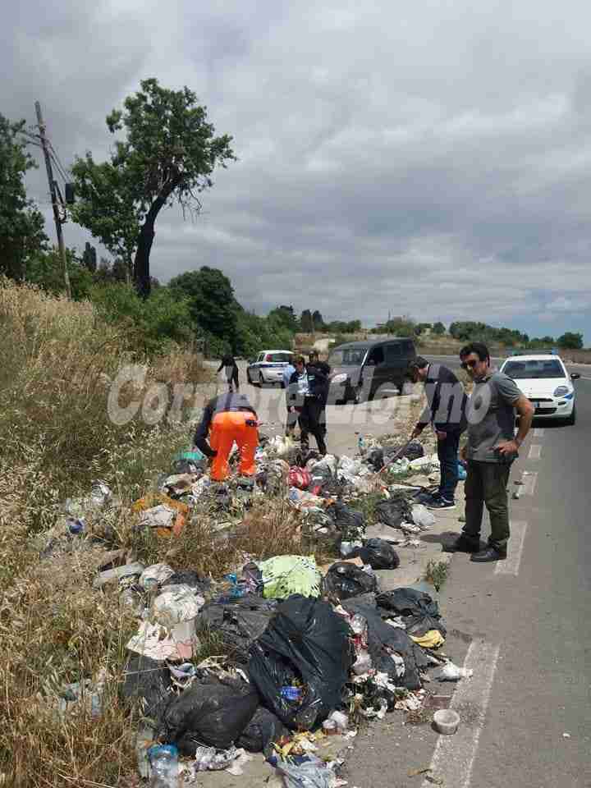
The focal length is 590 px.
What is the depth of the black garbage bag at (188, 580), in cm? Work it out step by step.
Edge pixels: (166, 579), (210, 587)
Physical span ≈ 31.7 cm
Span in pixels = √((210 - 166)² + (587 - 579)²) = 45 px
Distance = focal length · physical span / span in pixels = 590 · 31.7 / 45 = 415.6 cm
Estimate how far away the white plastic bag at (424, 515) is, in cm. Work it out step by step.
Edge pixels: (421, 504), (421, 528)
Physical span ≈ 26.6 cm
Span in pixels = 528 - 504 = 24 px
Distance = focal length · physical span / span in pixels = 590 · 26.6 / 24 = 653.9 cm
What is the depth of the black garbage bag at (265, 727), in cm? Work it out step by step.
Edge pixels: (274, 715), (250, 752)
Physical span ≈ 22.4 cm
Span in pixels = √((274 - 250)² + (752 - 715)²) = 44 px
Distance = focal length · physical span / span in pixels = 590 · 22.4 / 44 = 300.4 cm
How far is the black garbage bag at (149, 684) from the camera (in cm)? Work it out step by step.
Edge pixels: (149, 658), (149, 724)
Physical span ≈ 34.3 cm
Span in pixels = 724 - 658 = 66 px
Distance = focal length · physical span / span in pixels = 590 · 34.3 / 66 = 306.6 cm
